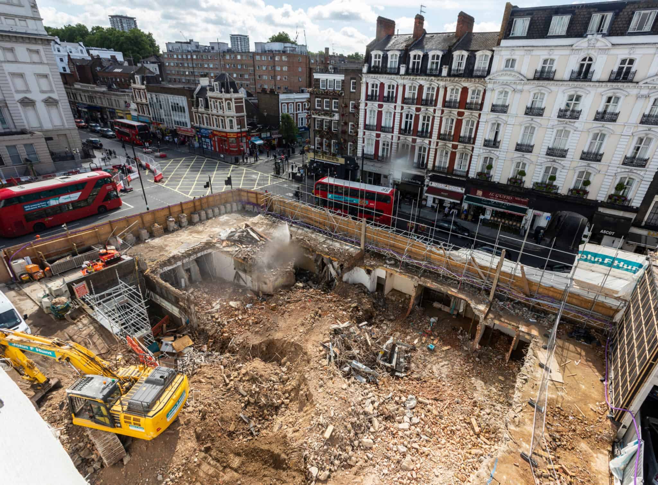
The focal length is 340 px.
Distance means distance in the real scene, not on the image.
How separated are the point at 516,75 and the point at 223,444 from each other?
3363 cm

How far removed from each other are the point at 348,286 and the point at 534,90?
915 inches

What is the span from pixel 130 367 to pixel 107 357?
373 centimetres

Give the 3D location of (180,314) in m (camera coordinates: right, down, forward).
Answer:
(-9.36, 4.51, 21.27)

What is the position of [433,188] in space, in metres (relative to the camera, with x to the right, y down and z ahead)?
(10.83, -5.60, 34.84)

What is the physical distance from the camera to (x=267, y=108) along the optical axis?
202ft

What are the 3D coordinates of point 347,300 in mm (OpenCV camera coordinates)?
(1164, 3601, 20906)

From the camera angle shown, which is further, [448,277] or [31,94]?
[31,94]

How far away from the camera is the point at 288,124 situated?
186 feet

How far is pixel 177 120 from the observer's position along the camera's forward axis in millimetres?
61344

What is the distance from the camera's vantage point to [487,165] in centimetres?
3219

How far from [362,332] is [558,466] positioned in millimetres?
9466

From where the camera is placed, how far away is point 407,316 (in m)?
20.6

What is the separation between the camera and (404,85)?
34.9 meters

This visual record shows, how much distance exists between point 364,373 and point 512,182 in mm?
24632

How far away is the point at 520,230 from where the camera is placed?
103 ft

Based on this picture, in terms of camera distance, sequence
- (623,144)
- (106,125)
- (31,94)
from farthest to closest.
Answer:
(106,125), (31,94), (623,144)

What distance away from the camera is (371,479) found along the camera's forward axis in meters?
11.4

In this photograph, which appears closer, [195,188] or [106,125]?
[195,188]

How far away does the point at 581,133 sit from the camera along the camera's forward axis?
27.5 meters

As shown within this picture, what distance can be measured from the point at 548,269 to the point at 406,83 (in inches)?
881

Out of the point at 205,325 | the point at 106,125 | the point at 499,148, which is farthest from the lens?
the point at 106,125
